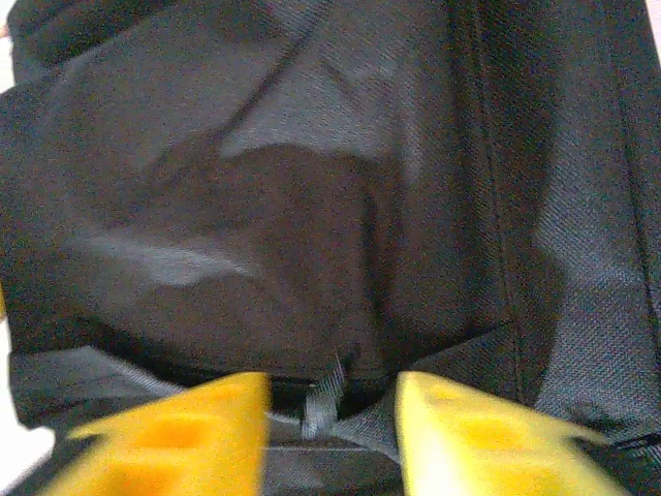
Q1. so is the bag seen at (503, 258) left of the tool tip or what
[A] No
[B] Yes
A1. A

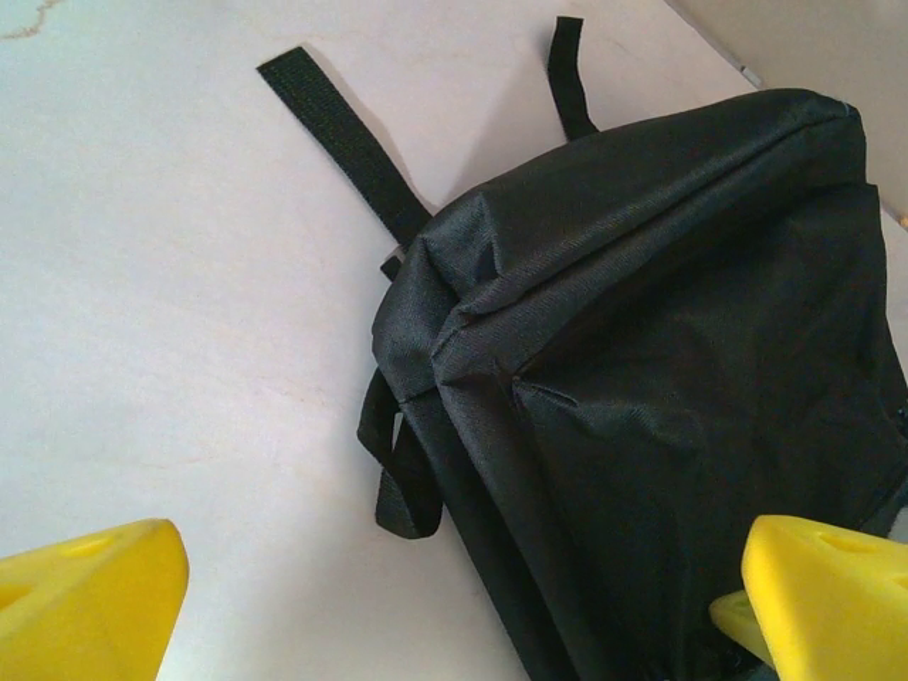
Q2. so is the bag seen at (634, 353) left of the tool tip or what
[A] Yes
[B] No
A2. B

